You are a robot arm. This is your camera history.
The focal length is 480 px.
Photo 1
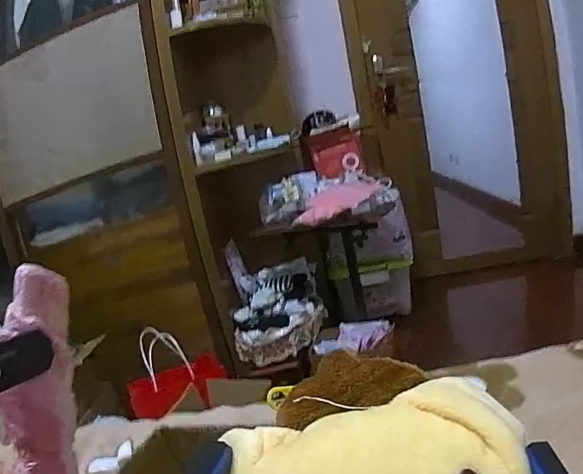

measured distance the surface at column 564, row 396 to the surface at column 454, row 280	1.7m
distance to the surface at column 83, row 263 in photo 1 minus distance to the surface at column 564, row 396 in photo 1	1.2m
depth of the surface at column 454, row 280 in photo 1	2.1m
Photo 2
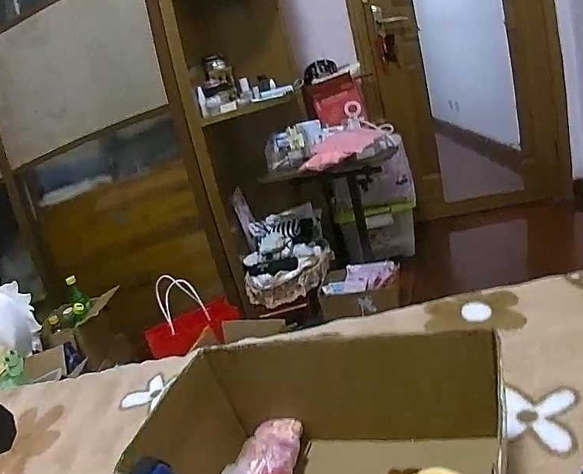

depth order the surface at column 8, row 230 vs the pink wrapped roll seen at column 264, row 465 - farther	The surface at column 8, row 230
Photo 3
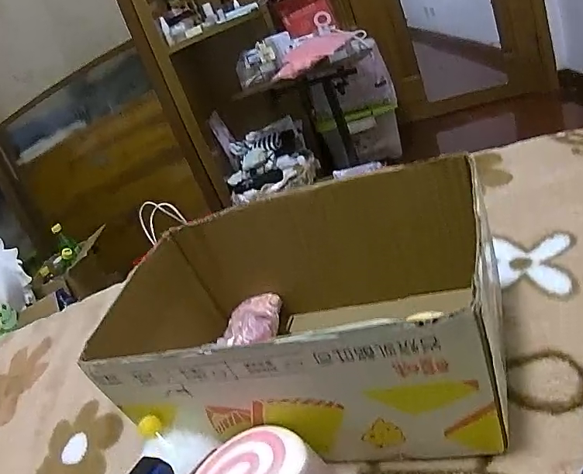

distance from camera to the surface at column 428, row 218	0.3m
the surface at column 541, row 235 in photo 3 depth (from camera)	0.4m
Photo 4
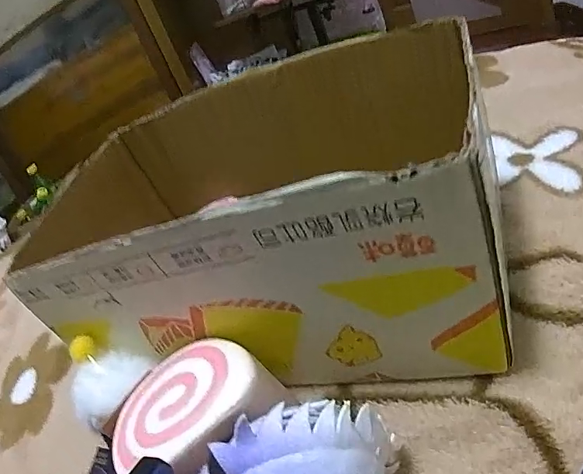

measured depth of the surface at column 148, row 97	1.5m
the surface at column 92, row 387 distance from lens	0.2m
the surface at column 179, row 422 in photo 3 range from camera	0.3m
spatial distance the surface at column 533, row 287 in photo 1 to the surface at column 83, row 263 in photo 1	1.8m
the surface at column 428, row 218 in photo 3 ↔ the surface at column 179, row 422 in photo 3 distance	0.2m
